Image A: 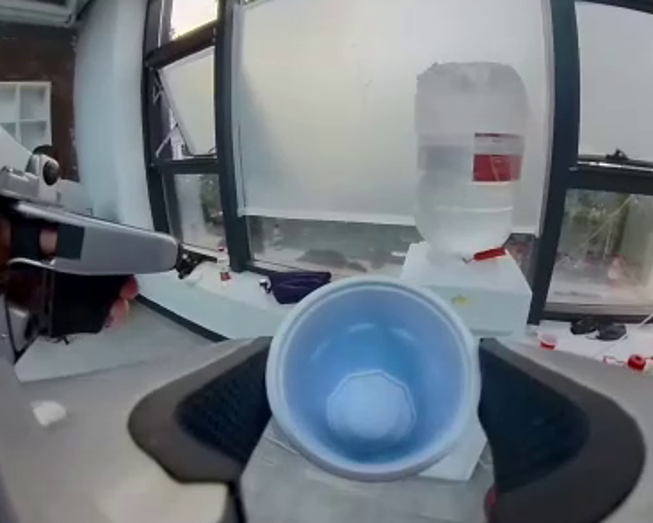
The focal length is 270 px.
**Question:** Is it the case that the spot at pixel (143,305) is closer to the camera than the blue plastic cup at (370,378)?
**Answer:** No

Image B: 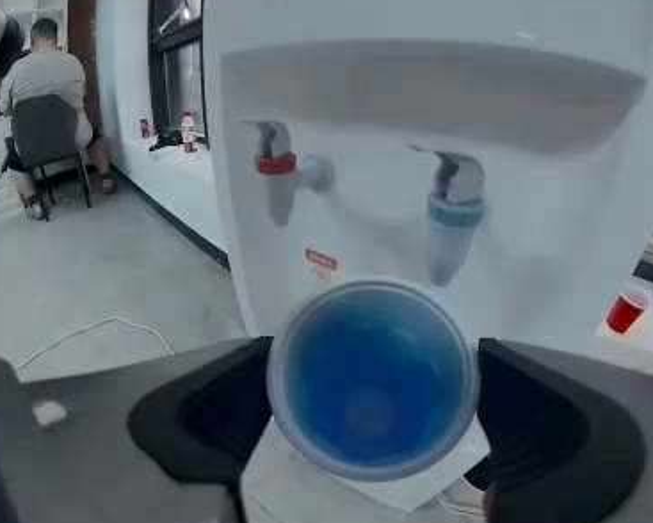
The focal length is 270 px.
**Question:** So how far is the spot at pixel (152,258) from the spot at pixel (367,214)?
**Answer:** About 1363 mm

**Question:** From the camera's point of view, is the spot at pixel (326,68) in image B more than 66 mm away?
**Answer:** Yes

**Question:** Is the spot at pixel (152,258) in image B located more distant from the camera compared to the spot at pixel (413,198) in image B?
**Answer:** Yes

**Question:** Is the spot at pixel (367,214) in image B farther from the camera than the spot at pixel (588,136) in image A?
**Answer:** No

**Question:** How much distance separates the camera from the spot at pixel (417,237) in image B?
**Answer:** About 167 mm

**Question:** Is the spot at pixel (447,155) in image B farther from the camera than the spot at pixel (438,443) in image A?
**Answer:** Yes

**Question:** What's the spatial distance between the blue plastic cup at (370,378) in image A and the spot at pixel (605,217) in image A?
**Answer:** About 1448 mm

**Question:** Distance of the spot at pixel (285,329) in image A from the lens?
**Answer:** About 96 mm

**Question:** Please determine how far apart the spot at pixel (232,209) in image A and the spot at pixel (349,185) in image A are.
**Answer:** About 740 mm

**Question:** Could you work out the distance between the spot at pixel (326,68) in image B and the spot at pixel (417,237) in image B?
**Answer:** About 121 mm

